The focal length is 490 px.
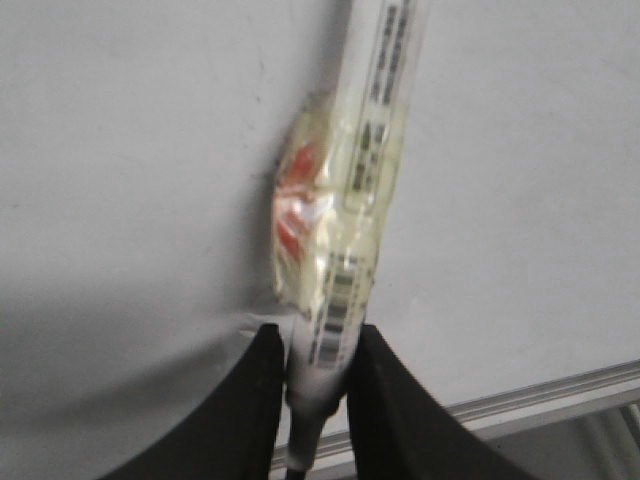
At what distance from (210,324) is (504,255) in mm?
94

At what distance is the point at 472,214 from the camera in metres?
0.147

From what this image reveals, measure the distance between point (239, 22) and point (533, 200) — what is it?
0.101 metres

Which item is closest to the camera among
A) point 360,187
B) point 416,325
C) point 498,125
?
point 360,187

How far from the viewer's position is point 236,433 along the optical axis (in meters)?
0.077

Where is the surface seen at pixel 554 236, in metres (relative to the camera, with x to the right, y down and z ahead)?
(0.076, 0.005, 0.161)

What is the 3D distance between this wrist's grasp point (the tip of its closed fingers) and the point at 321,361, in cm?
1.6

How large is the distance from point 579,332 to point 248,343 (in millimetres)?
143

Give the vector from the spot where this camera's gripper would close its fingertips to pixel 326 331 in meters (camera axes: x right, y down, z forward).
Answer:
(0.002, -0.011, -0.018)

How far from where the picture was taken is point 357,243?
0.307 feet

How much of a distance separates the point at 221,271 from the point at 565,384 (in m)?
0.149

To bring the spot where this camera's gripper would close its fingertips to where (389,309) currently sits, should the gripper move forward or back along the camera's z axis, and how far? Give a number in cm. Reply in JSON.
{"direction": "forward", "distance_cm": 3.9}

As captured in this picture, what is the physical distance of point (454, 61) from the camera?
122mm

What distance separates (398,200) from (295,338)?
0.172 ft

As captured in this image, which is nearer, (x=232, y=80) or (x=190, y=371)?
(x=232, y=80)

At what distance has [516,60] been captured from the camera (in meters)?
0.128

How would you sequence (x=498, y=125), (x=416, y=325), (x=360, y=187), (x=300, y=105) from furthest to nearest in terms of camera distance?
(x=416, y=325) > (x=498, y=125) > (x=300, y=105) > (x=360, y=187)

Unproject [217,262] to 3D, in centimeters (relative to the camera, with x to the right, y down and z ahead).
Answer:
(-2.7, 1.1, 12.9)

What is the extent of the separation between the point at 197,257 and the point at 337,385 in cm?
4.9

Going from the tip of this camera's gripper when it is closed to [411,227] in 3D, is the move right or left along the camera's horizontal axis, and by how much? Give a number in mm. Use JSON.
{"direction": "right", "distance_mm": 27}

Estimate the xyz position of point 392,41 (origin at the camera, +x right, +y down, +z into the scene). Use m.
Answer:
(0.013, -0.032, 0.088)

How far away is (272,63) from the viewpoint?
4.33 inches

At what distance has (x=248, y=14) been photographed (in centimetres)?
10.5

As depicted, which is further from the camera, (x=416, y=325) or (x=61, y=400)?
(x=416, y=325)

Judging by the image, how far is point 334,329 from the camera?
0.321ft

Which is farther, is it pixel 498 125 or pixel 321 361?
pixel 498 125

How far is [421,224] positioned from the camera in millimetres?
143
